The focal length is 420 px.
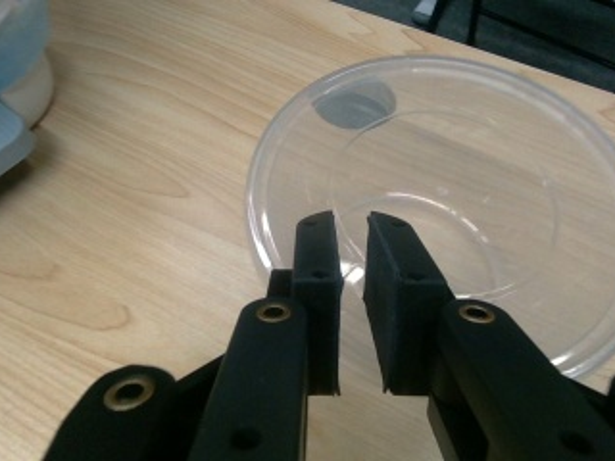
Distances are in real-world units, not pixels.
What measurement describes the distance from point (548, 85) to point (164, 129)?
0.229 meters

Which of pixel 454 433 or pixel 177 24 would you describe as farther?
pixel 177 24

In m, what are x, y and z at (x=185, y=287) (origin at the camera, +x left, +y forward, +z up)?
(0.052, 0.179, -0.024)

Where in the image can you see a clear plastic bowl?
(500,173)

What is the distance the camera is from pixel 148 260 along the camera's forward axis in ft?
0.609

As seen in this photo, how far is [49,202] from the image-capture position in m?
0.200

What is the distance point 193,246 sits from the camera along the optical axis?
0.190 meters

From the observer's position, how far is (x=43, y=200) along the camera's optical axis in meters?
0.201

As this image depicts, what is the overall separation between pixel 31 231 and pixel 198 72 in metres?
0.129

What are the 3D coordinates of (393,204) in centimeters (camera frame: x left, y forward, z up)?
(-4.0, 19.6, 1.2)

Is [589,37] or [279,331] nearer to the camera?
[279,331]

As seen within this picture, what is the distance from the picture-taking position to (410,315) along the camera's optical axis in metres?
0.076

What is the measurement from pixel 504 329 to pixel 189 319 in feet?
0.440

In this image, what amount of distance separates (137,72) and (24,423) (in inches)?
7.63

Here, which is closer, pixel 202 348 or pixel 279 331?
pixel 279 331

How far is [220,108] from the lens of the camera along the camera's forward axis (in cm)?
23.6

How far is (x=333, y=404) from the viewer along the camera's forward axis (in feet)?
0.511

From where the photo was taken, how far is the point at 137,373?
61 mm
